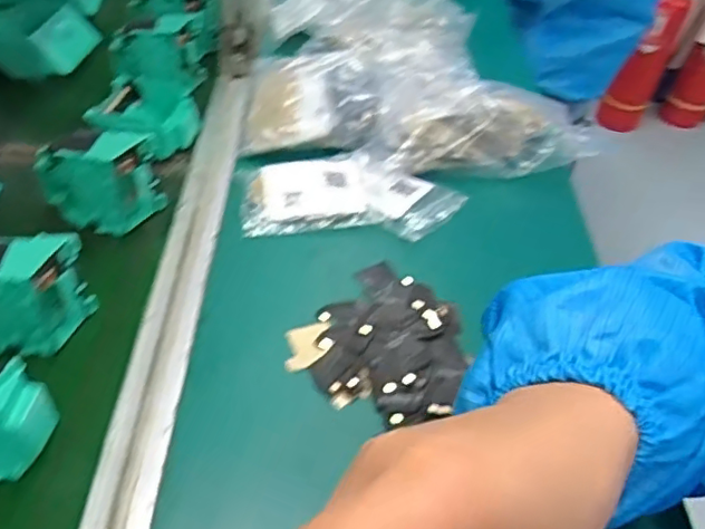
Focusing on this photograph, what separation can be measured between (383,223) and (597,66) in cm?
74.2

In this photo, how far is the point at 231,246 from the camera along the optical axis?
0.490 metres

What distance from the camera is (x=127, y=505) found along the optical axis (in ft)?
1.137

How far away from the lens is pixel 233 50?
66.7 centimetres

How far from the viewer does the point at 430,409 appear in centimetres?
40.7

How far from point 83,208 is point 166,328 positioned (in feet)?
0.435

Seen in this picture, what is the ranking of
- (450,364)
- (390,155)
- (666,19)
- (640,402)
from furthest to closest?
(666,19) → (390,155) → (450,364) → (640,402)

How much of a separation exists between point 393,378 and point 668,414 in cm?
19.6

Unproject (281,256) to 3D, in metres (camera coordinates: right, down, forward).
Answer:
(-0.056, -0.007, 0.495)

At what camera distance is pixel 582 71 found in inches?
42.39

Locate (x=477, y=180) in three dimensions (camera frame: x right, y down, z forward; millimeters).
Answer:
(111, -75, 579)

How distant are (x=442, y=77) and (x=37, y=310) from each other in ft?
1.262

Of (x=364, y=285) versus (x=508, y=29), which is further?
(x=508, y=29)

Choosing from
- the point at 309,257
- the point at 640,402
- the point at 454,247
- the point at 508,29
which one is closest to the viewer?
the point at 640,402

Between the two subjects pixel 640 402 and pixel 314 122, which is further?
pixel 314 122

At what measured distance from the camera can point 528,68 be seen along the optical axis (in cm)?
103.0

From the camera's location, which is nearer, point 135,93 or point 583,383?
point 583,383

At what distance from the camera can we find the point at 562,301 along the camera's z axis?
0.920 feet

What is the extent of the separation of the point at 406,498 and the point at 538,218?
0.487 meters

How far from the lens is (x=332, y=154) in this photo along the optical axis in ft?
1.839

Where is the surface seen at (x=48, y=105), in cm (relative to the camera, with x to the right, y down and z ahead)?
(-30.9, -16.1, 62.9)

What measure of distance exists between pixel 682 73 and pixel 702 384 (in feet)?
6.740

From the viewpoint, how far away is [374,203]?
0.526m
